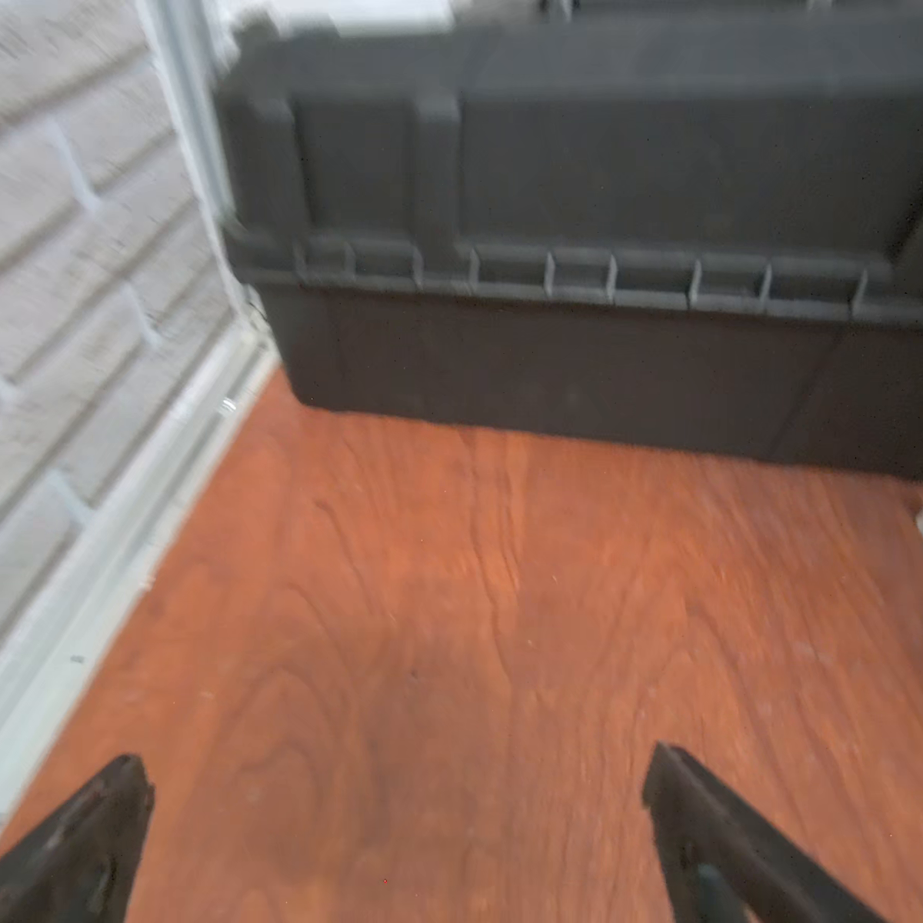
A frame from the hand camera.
the black toolbox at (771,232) sideways correction (m; use signs: + is left) ... -0.135
the black toolbox vertical alignment error from the gripper's centerline, hand camera (m; positive means down) ... -0.075
forward gap from the gripper tips along the approach axis to the black toolbox (m) ... 0.145
